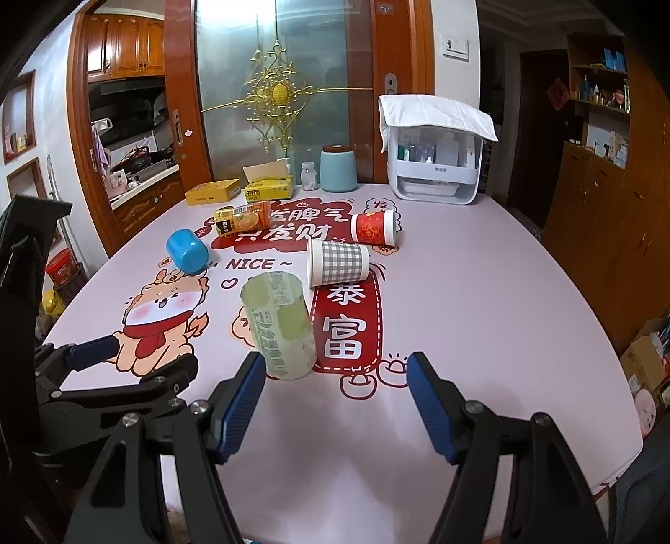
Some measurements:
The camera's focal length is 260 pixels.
whats closer to the camera point (x=331, y=490) or point (x=152, y=434)
point (x=152, y=434)
Please tell me whether point (x=357, y=211) or point (x=397, y=489) is farther from the camera.
point (x=357, y=211)
how much further back is point (x=154, y=270) compared to point (x=448, y=469)
roughly 11 inches
Could you work out the distance between point (x=397, y=489) and point (x=154, y=270)?
roughly 22 inches
How far does point (x=331, y=88) lie from the point of view of this shot?
roughly 25 inches
I'm wondering how far point (x=357, y=211) is from point (x=331, y=490).
roughly 22 inches
